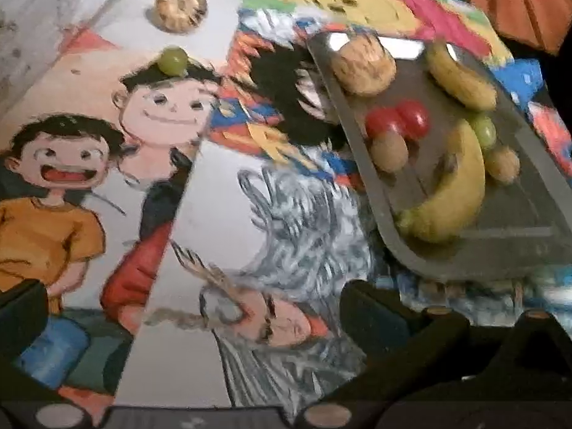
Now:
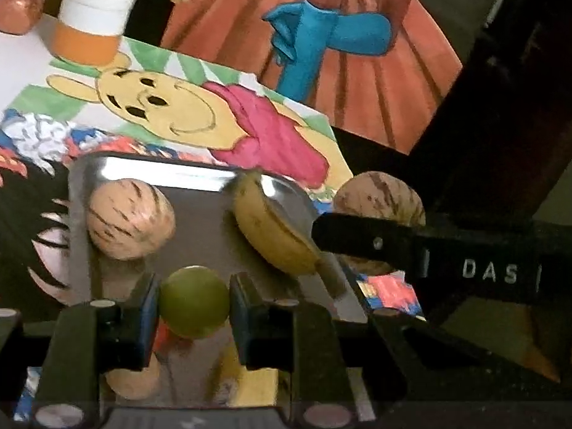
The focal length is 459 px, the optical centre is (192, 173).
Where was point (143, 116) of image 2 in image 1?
[343, 11]
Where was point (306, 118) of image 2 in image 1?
[467, 13]
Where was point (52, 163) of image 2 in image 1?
[289, 42]
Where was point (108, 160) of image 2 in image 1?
[332, 35]
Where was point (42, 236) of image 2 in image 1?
[301, 82]
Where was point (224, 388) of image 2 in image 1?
[450, 160]
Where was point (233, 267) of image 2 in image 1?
[437, 104]
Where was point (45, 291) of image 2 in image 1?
[314, 115]
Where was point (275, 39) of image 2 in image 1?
out of view
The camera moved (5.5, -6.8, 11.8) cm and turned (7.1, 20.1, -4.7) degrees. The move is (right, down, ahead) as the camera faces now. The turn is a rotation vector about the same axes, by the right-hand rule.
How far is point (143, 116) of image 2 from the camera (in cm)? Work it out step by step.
Match in image 1: (343, 11)
Lens distortion: too large to triangulate
Depth ≈ 47.0 cm
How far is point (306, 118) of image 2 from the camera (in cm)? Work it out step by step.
Match in image 1: (467, 13)
Lens distortion: too large to triangulate
Depth ≈ 62.2 cm
